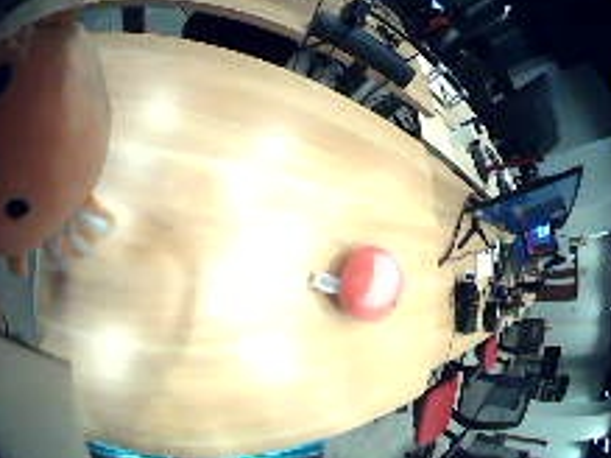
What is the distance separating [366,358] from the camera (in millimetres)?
377

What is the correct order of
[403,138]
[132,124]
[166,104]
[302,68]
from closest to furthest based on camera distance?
[132,124], [166,104], [403,138], [302,68]

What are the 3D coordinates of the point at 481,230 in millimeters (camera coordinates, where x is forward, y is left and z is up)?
(809, -830, -14)

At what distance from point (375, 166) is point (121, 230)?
497 mm

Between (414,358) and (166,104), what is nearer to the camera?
(166,104)

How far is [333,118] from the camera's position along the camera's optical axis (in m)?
0.425

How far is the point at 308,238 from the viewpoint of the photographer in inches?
13.95

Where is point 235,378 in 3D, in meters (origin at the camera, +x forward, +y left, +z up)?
(0.266, 0.103, -0.224)

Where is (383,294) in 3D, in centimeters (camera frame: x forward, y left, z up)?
(29.9, -11.7, -9.9)

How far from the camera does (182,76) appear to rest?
285mm

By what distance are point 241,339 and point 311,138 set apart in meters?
0.370

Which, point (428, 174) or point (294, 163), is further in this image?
point (428, 174)

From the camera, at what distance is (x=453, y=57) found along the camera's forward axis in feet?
3.657

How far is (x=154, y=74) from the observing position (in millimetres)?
261

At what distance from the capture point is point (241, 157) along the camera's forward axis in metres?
0.319

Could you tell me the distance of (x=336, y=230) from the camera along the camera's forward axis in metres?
0.384

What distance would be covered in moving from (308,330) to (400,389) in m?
0.331

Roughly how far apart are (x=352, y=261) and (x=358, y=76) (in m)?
1.022

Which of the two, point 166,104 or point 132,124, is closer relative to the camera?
point 132,124

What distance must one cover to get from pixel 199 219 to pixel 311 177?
20.3 centimetres

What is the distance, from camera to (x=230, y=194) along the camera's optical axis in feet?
0.999

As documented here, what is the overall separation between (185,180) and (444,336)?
33.61 inches

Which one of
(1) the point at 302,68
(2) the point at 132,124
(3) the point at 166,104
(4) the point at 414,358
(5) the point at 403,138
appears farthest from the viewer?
(1) the point at 302,68
